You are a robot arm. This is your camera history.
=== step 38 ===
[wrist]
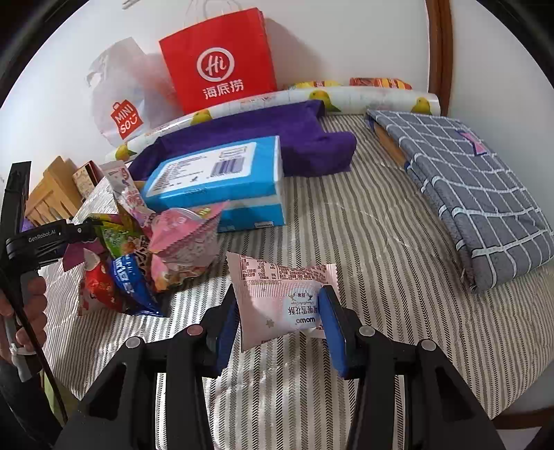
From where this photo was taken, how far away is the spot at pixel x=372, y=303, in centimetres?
Close to 14.3 centimeters.

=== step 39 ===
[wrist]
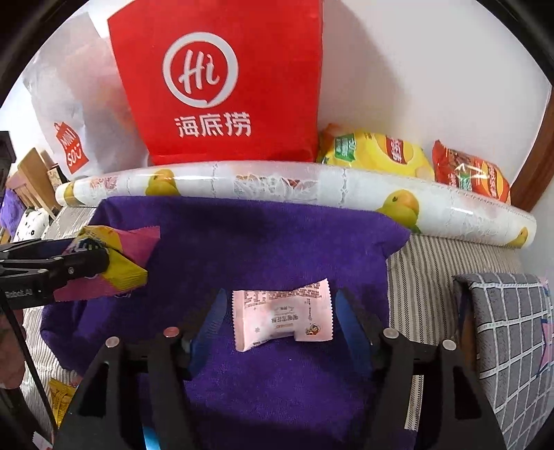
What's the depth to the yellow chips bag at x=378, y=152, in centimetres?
Looks like 22.9 centimeters.

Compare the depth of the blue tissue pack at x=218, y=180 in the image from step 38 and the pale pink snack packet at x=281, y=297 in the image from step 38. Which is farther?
That's the blue tissue pack.

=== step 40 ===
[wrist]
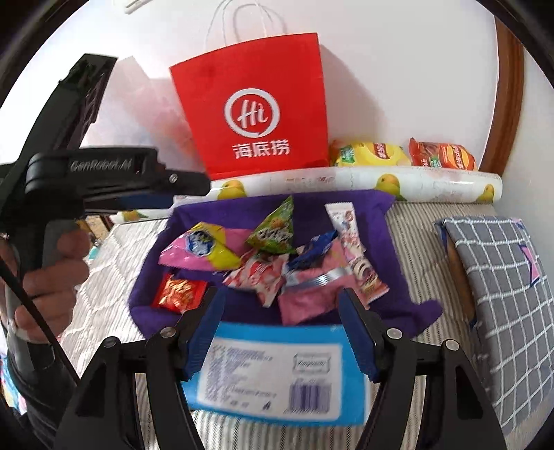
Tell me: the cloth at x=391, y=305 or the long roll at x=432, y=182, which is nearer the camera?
The cloth is the nearer one.

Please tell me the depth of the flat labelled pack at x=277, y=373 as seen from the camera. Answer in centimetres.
Approximately 14.0 centimeters.

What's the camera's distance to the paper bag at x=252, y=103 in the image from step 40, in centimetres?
Depth: 26.9 centimeters.

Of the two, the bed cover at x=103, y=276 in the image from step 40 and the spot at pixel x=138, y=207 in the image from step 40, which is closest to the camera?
The spot at pixel x=138, y=207 in the image from step 40 sits closer.

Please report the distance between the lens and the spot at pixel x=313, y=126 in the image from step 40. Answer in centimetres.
About 29.3 centimeters from the camera.

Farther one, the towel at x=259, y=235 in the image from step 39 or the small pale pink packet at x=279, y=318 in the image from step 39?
The towel sits farther back.

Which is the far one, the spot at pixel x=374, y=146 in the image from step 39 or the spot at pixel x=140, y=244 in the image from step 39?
The spot at pixel x=374, y=146 in the image from step 39 is deeper.

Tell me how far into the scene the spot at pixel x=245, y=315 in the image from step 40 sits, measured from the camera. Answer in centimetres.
Roughly 22.9 centimeters from the viewpoint.

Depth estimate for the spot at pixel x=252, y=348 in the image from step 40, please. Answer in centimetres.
Around 15.7 centimeters.

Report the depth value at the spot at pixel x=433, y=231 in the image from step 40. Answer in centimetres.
28.0 centimeters from the camera.

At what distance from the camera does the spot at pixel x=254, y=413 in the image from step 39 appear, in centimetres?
I'd estimate 11.3 centimeters.

